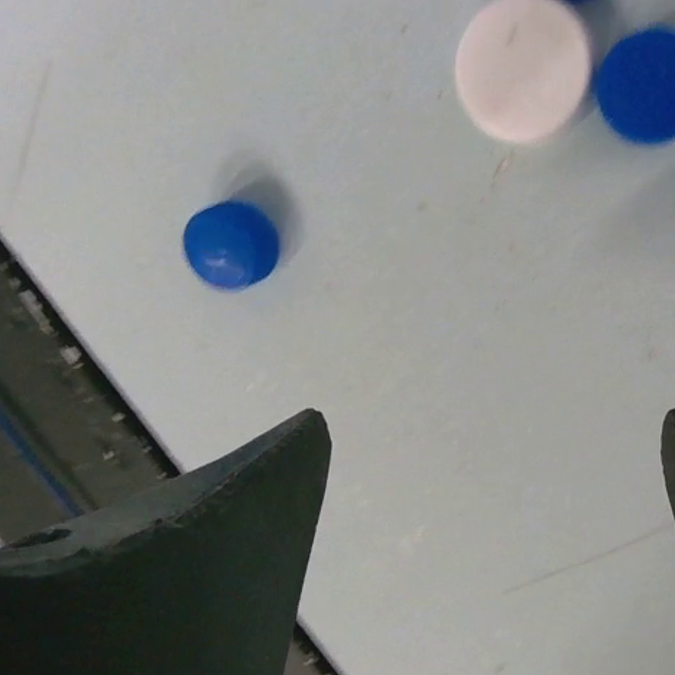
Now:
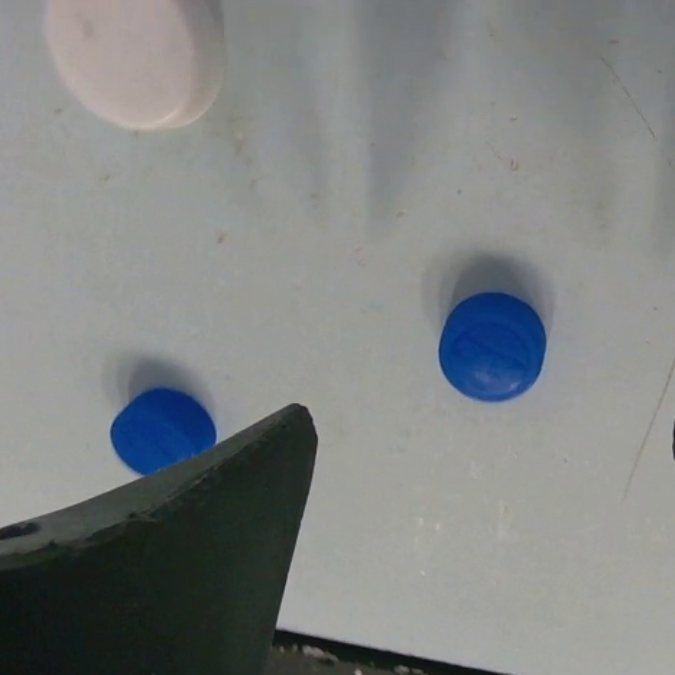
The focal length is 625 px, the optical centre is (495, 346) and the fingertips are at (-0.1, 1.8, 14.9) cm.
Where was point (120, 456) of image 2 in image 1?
[185, 243]
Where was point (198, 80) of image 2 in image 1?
[541, 137]
